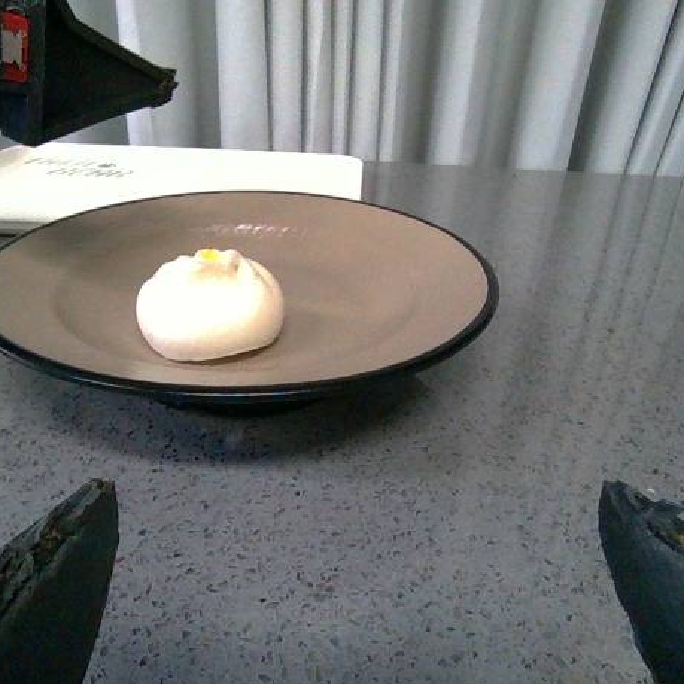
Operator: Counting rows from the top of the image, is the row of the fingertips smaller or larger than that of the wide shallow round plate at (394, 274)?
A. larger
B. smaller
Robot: A
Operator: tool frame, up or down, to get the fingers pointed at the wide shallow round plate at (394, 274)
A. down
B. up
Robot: A
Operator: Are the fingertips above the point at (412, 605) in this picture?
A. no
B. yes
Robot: B
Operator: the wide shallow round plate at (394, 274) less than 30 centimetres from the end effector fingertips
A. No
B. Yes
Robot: B
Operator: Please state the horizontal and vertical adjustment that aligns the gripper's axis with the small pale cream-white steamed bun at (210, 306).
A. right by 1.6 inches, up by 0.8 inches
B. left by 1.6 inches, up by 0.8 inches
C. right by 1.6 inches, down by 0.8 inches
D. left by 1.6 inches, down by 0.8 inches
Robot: D
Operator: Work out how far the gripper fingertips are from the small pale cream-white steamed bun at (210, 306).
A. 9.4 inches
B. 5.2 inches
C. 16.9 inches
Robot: B
